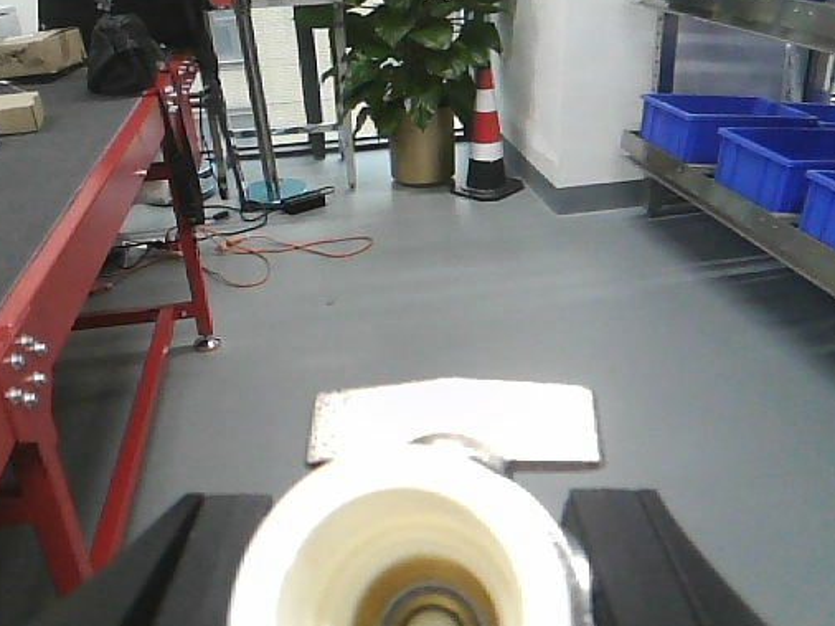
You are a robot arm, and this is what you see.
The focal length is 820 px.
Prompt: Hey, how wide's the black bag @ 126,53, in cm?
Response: 16.2

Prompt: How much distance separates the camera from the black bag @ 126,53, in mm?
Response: 1876

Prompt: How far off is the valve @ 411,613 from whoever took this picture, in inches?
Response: 4.1

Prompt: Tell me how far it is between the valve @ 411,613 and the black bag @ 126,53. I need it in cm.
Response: 198.1

